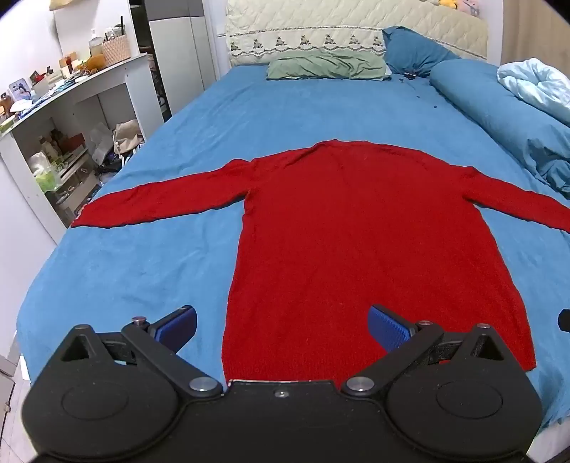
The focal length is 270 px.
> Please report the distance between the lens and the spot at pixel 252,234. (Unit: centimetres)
39.7 cm
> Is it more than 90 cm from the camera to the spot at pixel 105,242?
no
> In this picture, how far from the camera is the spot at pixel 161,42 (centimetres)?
88.6 cm
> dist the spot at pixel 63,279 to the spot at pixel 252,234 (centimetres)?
36.9 cm
